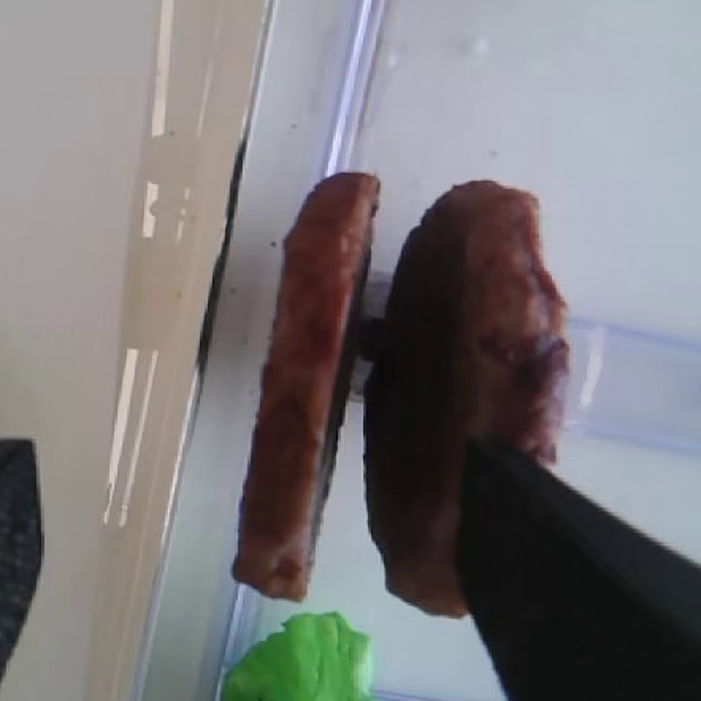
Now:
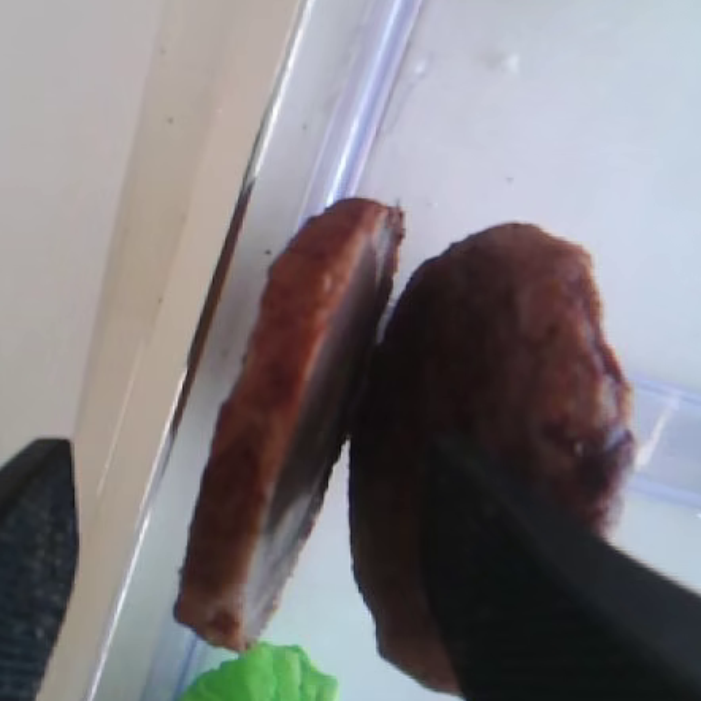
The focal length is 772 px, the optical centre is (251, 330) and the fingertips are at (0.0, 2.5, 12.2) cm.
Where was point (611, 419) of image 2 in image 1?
[542, 329]
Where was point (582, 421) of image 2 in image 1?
[514, 332]
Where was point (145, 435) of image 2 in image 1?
[173, 415]
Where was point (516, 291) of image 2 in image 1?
[466, 235]
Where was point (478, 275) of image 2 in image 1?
[442, 230]
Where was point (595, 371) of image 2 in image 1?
[528, 290]
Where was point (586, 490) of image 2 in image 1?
[522, 394]
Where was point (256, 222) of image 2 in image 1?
[256, 216]
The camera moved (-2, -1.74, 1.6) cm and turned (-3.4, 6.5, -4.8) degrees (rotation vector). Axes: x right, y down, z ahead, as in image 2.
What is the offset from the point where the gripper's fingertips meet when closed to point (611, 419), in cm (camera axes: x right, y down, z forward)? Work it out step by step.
Same point in image 1: (542, 329)
Lens distortion: small
With the camera's turn undone = (542, 329) rotated by (3.4, -6.5, 4.8) degrees = (447, 304)
Disparity in x = 447 - 611 = -164 px
Pixels from centre = 447 - 251 = 196 px
Depth = (focal length * move right - pixels from centre * move ahead) / disparity = (772 * (-2) - 196 * 1.6) / (-164) = (-1544 - 313.6) / (-164) = -1857.6 / (-164) = 11.3 cm
Right of the camera = (x - centre x) * depth / focal length = (611 - 251) * 11.3 / 772 = 5.3 cm
Down from the camera = (y - centre y) * depth / focal length = (419 - 330) * 11.3 / 772 = 1.3 cm
Offset = (right, down, depth) - fingertips = (5.3, 1.3, 11.3) - (0.0, 2.5, 12.2) = (5.3, -1.2, -0.9) cm
Between the fingers? no
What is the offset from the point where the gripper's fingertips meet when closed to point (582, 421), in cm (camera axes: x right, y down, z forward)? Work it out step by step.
Same point in image 1: (514, 332)
Lens distortion: small
With the camera's turn undone = (514, 332) rotated by (3.4, -6.5, 4.8) degrees = (421, 305)
Disparity in x = 421 - 582 = -161 px
Pixels from centre = 421 - 251 = 170 px
Depth = (focal length * move right - pixels from centre * move ahead) / disparity = (772 * (-2) - 170 * 1.6) / (-161) = (-1544 - 272) / (-161) = -1816 / (-161) = 11.3 cm
Right of the camera = (x - centre x) * depth / focal length = (582 - 251) * 11.3 / 772 = 4.8 cm
Down from the camera = (y - centre y) * depth / focal length = (421 - 330) * 11.3 / 772 = 1.3 cm
Offset = (right, down, depth) - fingertips = (4.8, 1.3, 11.3) - (0.0, 2.5, 12.2) = (4.8, -1.2, -0.9) cm
Between the fingers? maybe
